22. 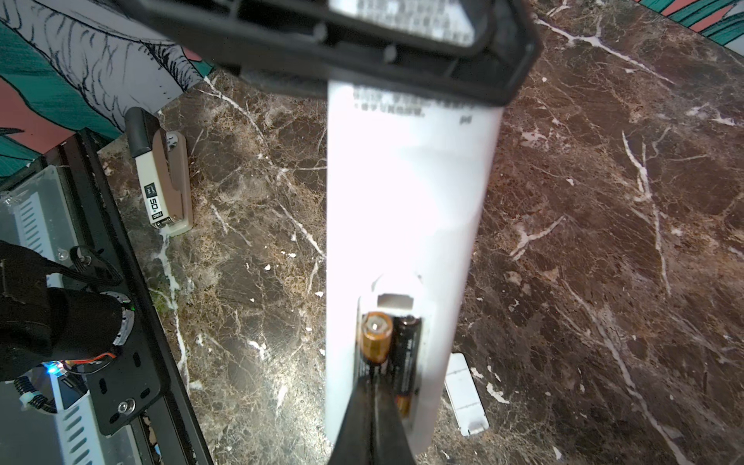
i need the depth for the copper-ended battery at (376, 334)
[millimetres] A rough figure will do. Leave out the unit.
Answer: 83
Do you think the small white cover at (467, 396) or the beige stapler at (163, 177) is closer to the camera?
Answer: small white cover
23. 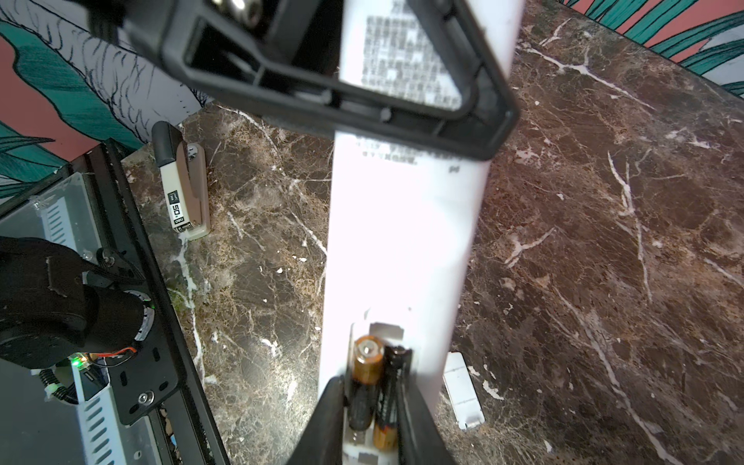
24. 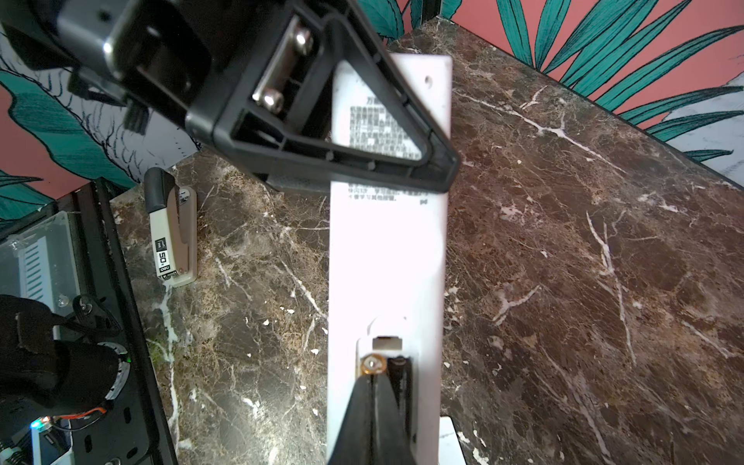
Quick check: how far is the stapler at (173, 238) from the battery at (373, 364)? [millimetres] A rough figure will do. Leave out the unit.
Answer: 349
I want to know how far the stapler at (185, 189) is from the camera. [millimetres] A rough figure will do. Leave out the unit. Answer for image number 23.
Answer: 338
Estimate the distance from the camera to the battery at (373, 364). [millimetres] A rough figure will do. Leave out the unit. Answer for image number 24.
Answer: 98
